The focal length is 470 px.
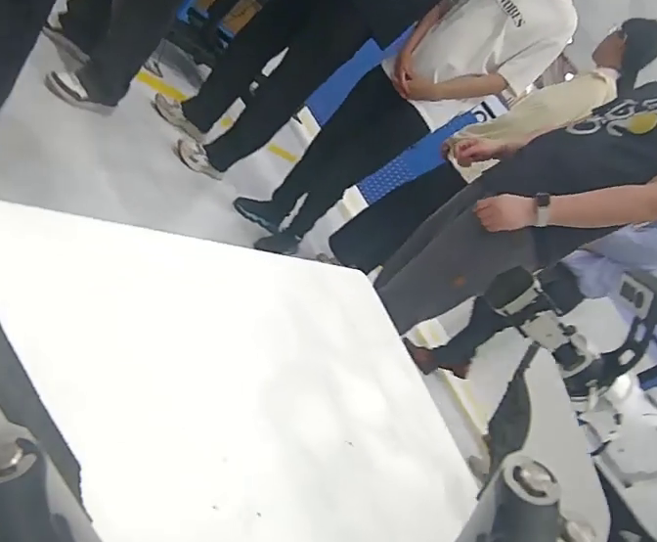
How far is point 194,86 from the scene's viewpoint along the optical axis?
255.1 centimetres

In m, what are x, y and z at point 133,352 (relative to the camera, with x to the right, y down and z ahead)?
(-0.143, 0.059, 0.326)

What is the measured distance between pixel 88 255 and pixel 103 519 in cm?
19.5

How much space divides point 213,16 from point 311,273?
2.375 m

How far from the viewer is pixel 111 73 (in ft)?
5.041

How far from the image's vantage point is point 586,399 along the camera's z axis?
52.6cm

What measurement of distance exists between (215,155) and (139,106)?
359 millimetres

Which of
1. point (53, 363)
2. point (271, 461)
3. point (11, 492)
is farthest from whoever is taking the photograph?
point (271, 461)

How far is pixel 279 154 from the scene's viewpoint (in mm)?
3092

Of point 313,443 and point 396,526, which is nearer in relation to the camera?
point 313,443

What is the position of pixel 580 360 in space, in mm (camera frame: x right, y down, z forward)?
(267, 95, 512)

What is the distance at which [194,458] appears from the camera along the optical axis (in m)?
0.317

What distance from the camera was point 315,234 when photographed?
105.78 inches

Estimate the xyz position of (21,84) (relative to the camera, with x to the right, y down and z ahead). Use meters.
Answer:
(-0.928, -0.571, 1.367)

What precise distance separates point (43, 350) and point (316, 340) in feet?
1.194

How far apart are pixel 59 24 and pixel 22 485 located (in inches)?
82.36

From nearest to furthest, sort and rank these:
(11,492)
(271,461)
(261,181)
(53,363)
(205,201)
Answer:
(11,492) → (53,363) → (271,461) → (205,201) → (261,181)

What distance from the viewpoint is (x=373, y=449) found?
557 millimetres

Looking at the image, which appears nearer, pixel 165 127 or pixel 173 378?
pixel 173 378

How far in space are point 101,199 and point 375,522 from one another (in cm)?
124.9

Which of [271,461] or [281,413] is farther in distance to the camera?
[281,413]

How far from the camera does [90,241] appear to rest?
355 mm

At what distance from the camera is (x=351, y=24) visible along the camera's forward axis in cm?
168.6
